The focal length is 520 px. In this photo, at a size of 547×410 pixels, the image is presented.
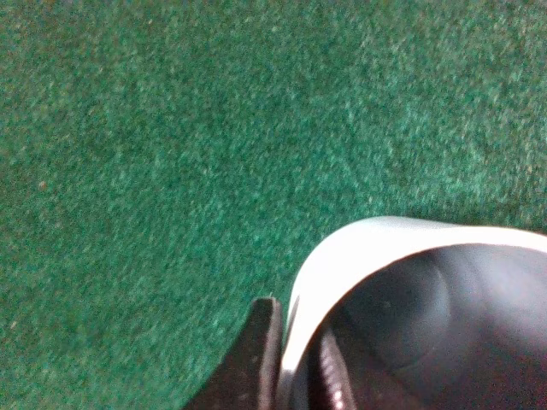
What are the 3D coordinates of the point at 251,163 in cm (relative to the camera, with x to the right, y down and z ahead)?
(-0.6, -1.3, 22.4)

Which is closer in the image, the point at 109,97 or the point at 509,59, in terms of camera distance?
the point at 509,59

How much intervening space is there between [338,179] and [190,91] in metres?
0.07

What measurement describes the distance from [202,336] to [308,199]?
0.08 metres

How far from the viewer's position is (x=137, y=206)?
23.4cm

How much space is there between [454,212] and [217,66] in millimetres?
116

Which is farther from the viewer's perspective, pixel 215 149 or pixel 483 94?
pixel 215 149

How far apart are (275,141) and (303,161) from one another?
0.59 inches

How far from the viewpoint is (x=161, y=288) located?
0.23 meters

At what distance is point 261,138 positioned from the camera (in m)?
0.22

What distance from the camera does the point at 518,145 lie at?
0.20 m

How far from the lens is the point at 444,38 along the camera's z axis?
209 millimetres

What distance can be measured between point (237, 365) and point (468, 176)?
156mm

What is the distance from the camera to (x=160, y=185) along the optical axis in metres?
0.23

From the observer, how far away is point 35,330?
243 mm

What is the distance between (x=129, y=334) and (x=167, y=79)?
0.377ft

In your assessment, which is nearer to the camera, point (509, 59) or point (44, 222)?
point (509, 59)

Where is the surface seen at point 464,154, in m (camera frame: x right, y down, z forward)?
(0.079, -0.015, 0.207)

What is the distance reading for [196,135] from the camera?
0.749 feet

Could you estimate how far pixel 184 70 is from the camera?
0.23 m

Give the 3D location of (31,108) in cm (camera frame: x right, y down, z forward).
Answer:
(-10.8, -3.9, 24.3)
